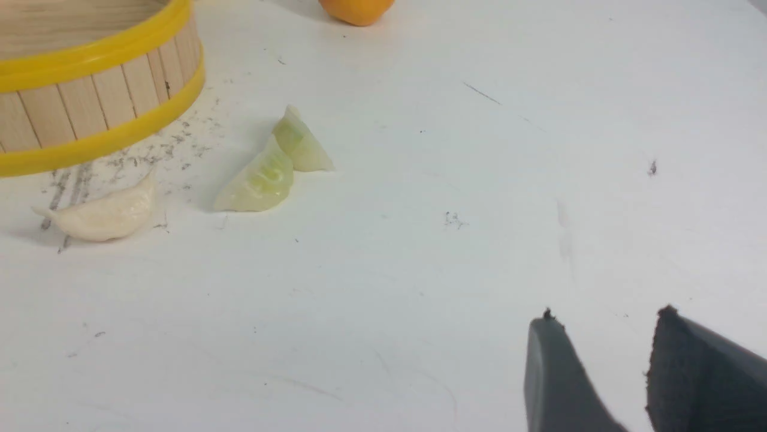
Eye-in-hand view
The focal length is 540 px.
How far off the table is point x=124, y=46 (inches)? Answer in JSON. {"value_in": 2.4}
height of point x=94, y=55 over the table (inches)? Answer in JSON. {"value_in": 2.4}
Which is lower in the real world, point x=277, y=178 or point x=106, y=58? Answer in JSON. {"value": "point x=277, y=178"}
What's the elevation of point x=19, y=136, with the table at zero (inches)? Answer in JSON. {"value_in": 1.1}
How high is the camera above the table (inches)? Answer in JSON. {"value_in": 8.4}
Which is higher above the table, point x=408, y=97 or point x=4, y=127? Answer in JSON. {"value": "point x=4, y=127"}
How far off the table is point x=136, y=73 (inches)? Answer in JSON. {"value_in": 1.7}
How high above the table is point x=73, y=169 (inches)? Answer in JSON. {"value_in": 0.0}
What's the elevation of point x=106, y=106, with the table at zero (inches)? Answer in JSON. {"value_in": 1.2}
